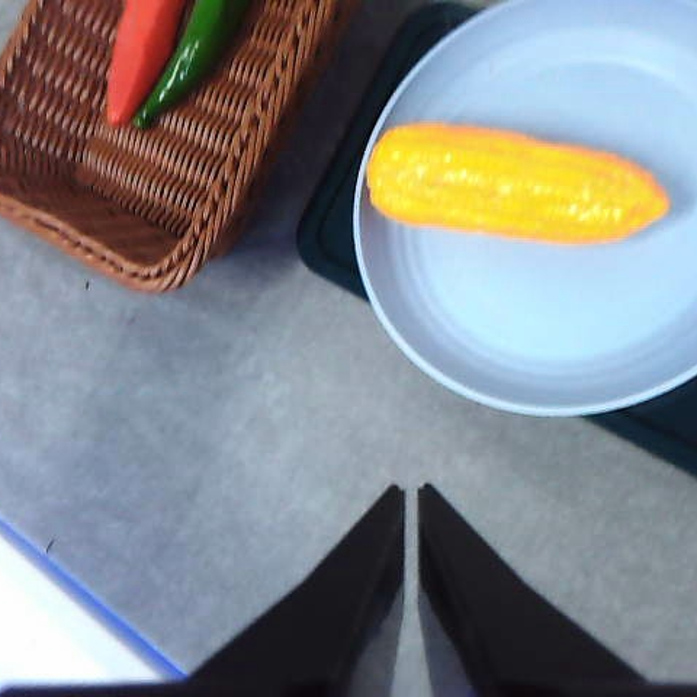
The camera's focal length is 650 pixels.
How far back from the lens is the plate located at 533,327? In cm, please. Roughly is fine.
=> 32 centimetres.
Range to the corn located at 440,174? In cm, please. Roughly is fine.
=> 30 centimetres.
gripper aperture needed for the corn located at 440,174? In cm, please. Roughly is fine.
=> 4 centimetres.
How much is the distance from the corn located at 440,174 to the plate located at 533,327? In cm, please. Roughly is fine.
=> 8 centimetres.
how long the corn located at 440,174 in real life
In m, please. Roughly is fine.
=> 0.13 metres.
